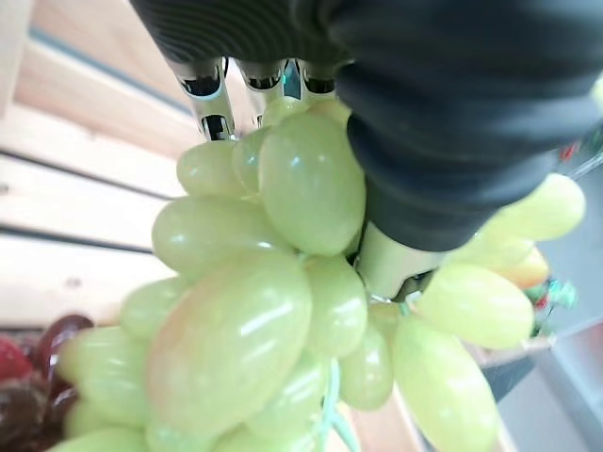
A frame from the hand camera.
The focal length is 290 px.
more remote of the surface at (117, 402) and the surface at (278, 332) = surface at (117, 402)
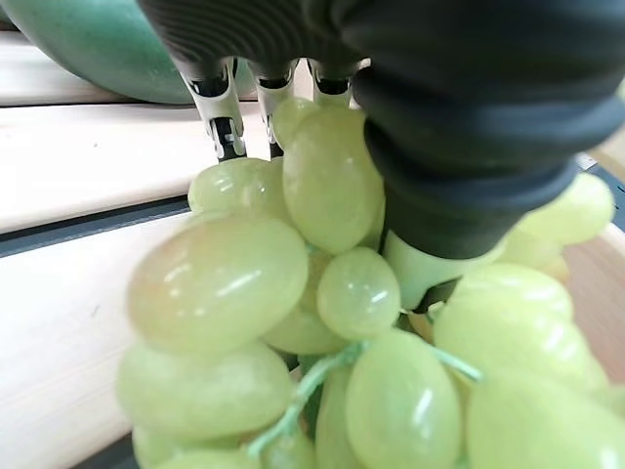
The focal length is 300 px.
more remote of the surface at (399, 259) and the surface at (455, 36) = surface at (399, 259)
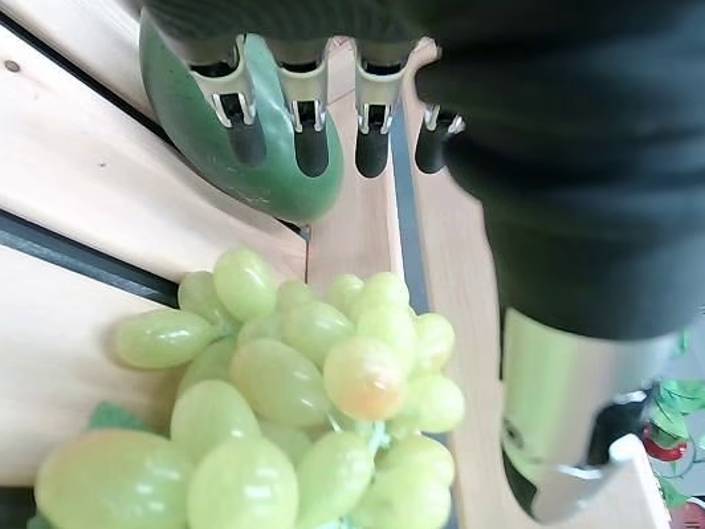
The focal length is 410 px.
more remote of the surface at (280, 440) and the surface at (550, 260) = surface at (280, 440)
